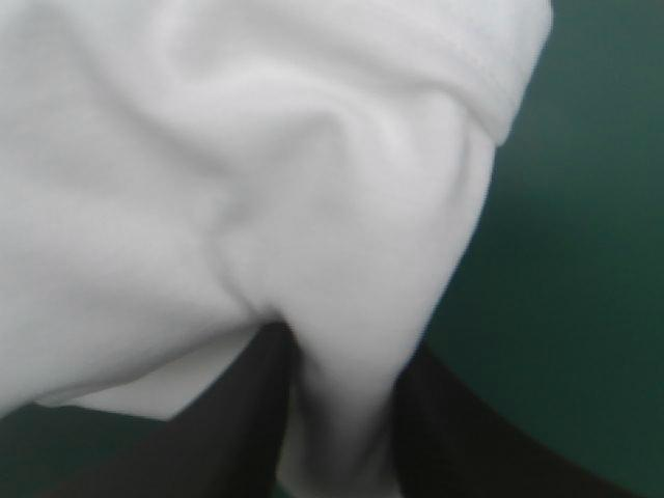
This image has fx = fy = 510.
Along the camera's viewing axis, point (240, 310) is 12.6 cm out.
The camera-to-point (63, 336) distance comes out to 13.4 cm.
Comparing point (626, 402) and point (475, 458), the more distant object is point (626, 402).
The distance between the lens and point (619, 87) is 13.2 cm.
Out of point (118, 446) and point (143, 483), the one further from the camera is point (118, 446).
